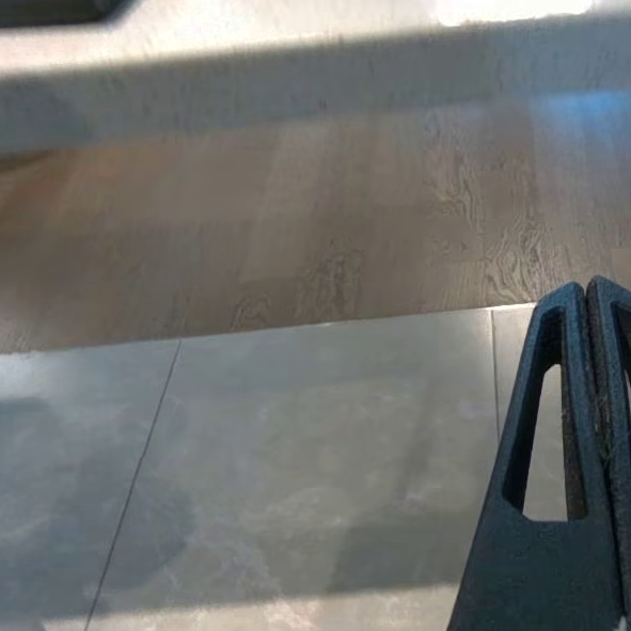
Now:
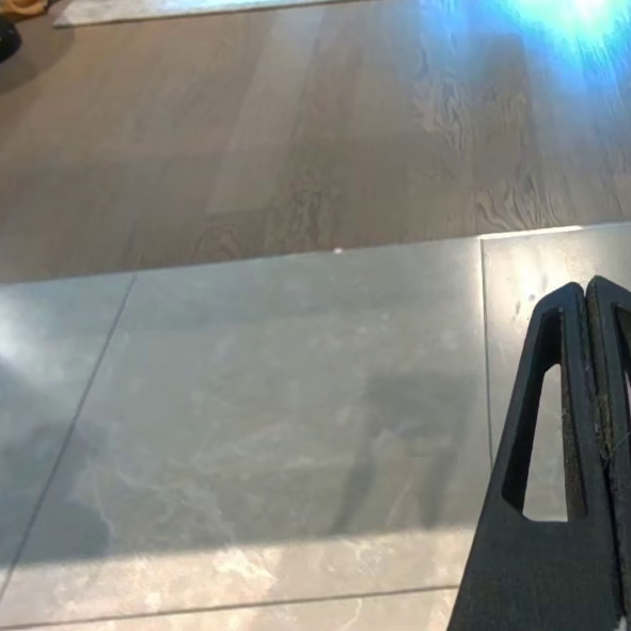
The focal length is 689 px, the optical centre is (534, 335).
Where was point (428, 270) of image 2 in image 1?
[444, 341]
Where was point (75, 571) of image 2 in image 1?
[144, 621]
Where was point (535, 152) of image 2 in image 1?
[540, 223]
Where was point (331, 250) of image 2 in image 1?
[356, 319]
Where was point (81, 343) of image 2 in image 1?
[136, 408]
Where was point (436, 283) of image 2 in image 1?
[452, 353]
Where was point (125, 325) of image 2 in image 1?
[174, 390]
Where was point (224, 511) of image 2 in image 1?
[271, 567]
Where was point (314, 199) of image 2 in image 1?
[339, 268]
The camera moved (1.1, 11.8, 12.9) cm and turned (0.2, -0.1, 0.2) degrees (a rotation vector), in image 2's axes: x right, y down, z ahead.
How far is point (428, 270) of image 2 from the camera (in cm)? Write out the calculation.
In image 1: (444, 341)
Lens distortion: small
With the camera's turn undone = (444, 341) rotated by (-0.2, 0.1, -0.2) degrees = (445, 344)
Shift in y = 344 − 270 = 74 px
Pixels from centre = 344 − 335 = 9 px
Depth = (focal length × move down − pixels from centre × move ahead) / shift = (689 × 11.8 − 9 × 12.9) / 74 = (8130.2 − 116.1) / 74 = 8014.1 / 74 = 108.3 cm
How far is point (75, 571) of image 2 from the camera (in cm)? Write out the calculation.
In image 1: (144, 621)
Lens distortion: too large to triangulate
Estimated depth ≈ 80.8 cm
